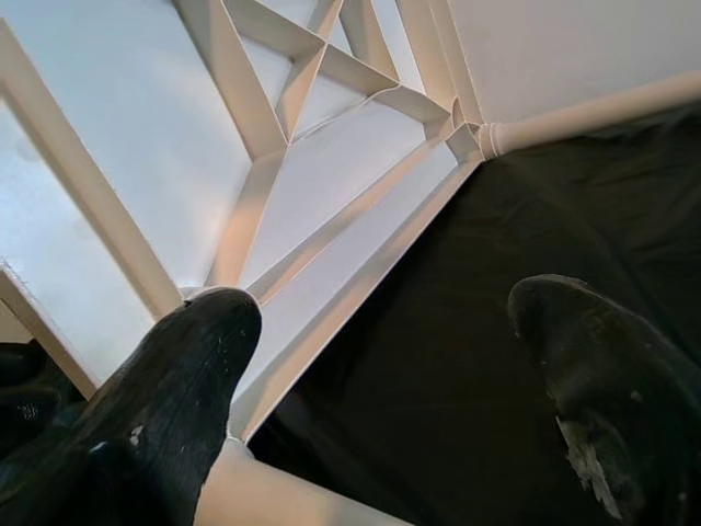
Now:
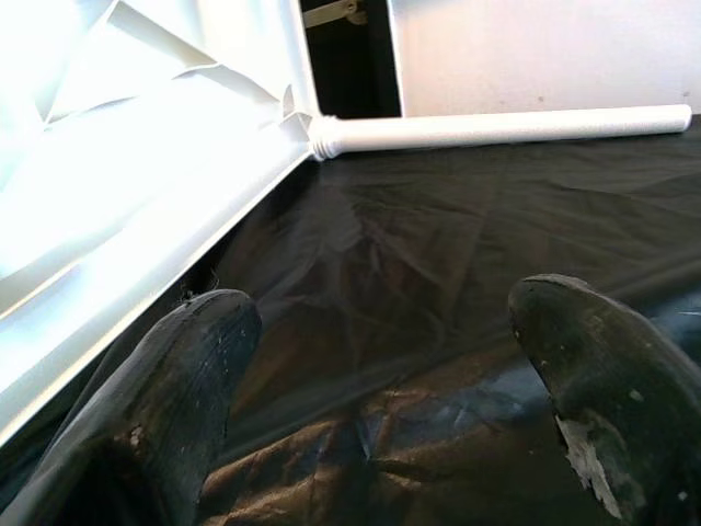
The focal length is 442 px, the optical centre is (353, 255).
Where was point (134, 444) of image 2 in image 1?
on the gripper
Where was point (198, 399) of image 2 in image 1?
on the gripper
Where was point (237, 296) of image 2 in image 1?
on the gripper
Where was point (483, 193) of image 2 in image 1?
hidden
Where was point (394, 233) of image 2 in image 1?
hidden
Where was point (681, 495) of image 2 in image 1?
on the gripper
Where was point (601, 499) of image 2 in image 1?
on the gripper
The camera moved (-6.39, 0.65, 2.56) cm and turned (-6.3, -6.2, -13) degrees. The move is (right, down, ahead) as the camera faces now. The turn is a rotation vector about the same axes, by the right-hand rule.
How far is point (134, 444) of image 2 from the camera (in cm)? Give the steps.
In image 1: it moves with the camera, so can't triangulate
Estimated depth ≈ 5.7 cm
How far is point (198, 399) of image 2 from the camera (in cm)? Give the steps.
In image 1: it moves with the camera, so can't triangulate
Estimated depth ≈ 7.0 cm
